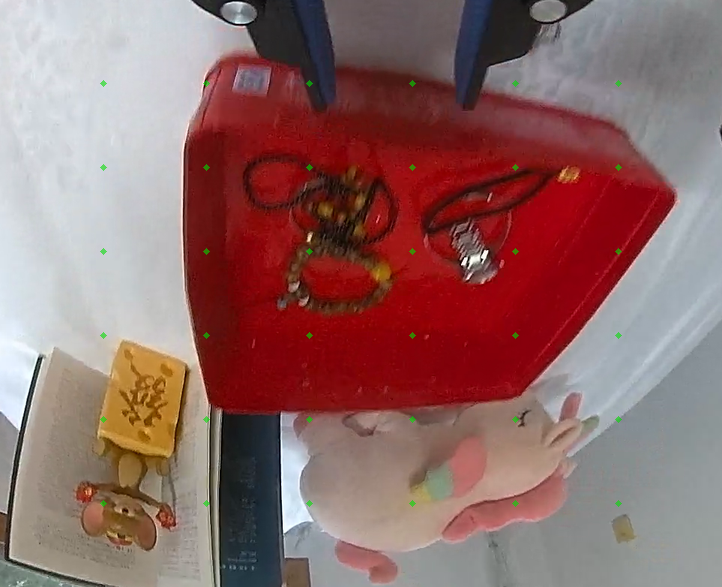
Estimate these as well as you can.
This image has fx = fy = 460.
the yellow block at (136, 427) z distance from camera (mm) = 335
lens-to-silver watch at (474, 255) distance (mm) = 295
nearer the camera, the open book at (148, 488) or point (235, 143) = point (235, 143)
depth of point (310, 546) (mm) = 1616
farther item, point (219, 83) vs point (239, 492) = point (239, 492)
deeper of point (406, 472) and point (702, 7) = point (406, 472)
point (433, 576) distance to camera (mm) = 1541
